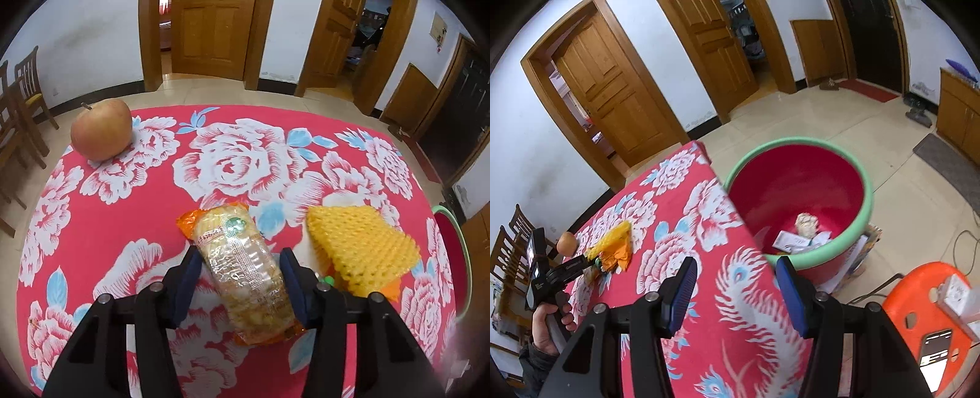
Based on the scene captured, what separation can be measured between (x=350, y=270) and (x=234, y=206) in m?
0.083

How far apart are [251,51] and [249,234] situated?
1.634 meters

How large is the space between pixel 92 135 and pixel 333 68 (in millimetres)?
2453

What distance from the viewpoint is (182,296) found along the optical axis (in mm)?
79

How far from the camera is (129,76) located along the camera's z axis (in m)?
1.119

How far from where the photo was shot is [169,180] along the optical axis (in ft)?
0.512

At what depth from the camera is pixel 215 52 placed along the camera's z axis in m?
1.316

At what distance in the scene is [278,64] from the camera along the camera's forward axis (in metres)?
1.225

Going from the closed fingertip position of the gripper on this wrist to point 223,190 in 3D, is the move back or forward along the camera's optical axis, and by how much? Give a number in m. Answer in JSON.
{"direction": "forward", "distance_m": 0.026}

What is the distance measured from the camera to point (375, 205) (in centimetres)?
17.1

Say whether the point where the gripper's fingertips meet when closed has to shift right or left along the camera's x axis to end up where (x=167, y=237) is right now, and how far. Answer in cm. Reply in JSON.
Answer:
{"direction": "left", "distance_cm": 5.6}

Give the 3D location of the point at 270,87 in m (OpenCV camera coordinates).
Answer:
(0.240, -1.006, 1.413)

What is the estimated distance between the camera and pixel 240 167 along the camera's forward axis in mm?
172

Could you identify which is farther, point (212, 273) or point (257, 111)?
point (257, 111)

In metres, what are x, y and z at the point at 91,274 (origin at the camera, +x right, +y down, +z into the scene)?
(-0.116, 0.055, 0.101)

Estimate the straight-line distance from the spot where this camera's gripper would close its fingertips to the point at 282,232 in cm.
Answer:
3.5

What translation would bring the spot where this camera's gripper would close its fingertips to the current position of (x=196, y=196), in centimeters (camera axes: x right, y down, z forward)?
(-3.8, -3.9, 2.0)

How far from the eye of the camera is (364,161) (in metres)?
0.210

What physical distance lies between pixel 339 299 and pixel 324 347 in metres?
0.027

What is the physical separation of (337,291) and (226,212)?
0.080 meters

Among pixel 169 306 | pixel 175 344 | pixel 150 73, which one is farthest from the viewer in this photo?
pixel 150 73

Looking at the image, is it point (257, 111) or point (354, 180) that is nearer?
point (354, 180)

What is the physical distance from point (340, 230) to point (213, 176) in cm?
11.3

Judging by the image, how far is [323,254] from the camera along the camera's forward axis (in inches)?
5.00

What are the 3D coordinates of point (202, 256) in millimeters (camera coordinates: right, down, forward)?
(-25, 33, 111)

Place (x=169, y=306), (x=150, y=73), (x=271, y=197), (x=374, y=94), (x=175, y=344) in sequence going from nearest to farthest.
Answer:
(x=169, y=306) < (x=175, y=344) < (x=271, y=197) < (x=150, y=73) < (x=374, y=94)

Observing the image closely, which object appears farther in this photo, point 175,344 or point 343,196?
point 343,196
